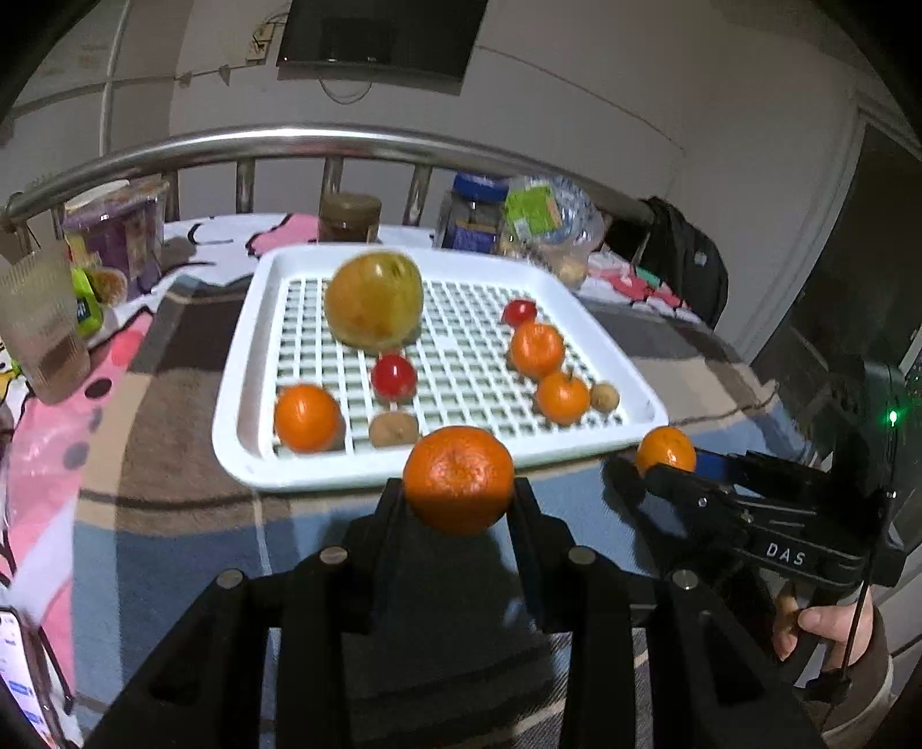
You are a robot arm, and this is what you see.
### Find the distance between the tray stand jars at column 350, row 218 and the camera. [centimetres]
33.5 cm.

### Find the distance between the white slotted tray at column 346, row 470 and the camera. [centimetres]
15.4 cm.

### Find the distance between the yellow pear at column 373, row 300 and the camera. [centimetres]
21.3 cm.

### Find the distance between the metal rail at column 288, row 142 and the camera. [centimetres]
37.2 cm.

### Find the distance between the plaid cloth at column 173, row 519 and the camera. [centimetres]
13.5 cm.

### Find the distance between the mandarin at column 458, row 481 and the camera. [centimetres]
10.5 cm.

